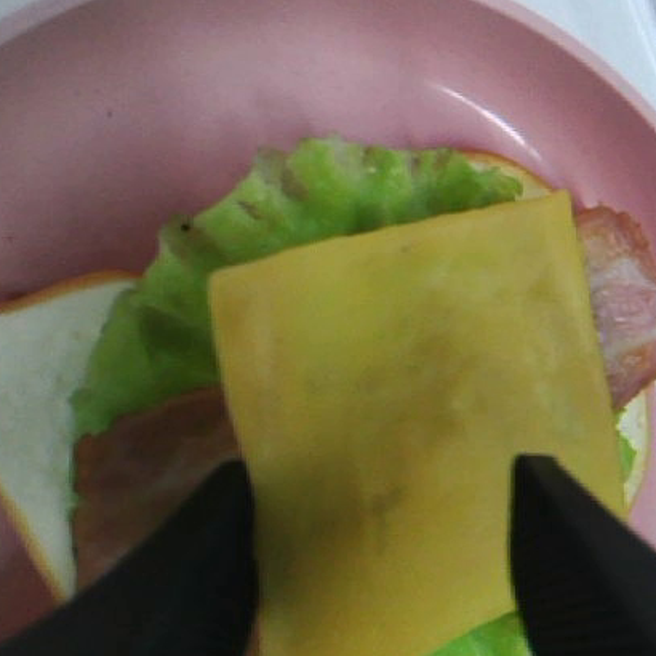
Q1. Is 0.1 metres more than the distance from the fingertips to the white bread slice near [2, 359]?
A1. yep

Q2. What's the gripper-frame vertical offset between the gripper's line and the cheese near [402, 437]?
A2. up: 0.006 metres

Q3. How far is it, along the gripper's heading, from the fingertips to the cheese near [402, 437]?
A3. 0.012 metres

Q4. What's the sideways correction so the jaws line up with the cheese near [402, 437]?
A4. right: 0.004 metres

